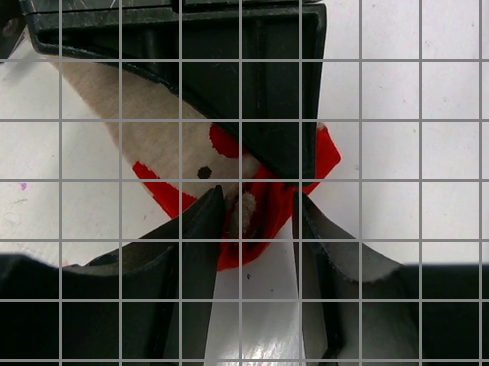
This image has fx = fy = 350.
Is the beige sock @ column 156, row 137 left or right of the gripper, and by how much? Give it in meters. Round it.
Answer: Left 0.05 meters.
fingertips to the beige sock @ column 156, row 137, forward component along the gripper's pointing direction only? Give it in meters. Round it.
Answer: 0.04 meters.
